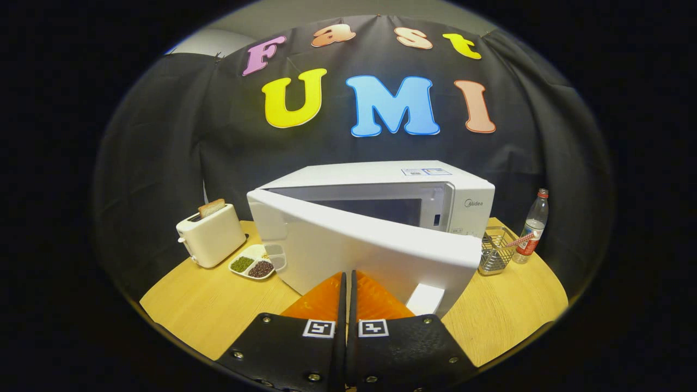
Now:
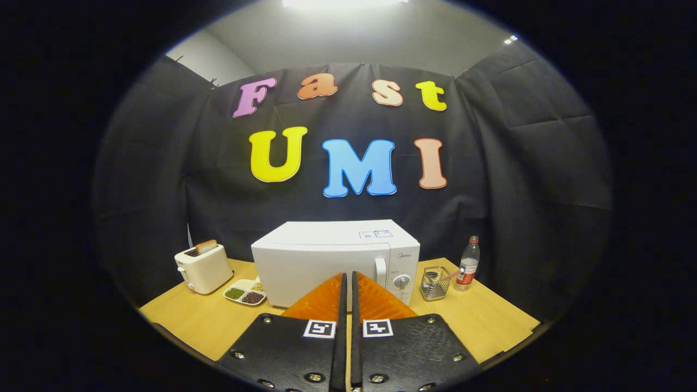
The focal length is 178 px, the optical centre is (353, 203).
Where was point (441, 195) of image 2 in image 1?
[490, 143]
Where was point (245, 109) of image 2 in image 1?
[255, 66]
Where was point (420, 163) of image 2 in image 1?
[464, 104]
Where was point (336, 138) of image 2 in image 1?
[361, 75]
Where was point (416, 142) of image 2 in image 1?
[456, 83]
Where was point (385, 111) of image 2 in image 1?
[415, 53]
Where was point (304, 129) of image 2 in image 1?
[322, 71]
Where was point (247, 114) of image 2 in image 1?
[258, 70]
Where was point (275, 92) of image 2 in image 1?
[286, 47]
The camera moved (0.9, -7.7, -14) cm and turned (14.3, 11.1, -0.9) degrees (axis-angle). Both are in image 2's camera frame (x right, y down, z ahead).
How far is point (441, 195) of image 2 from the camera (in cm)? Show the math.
In image 1: (490, 143)
Lens distortion: too large to triangulate
Depth ≈ 82.2 cm
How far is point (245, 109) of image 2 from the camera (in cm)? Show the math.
In image 1: (255, 66)
Lens distortion: too large to triangulate
Depth ≈ 75.5 cm
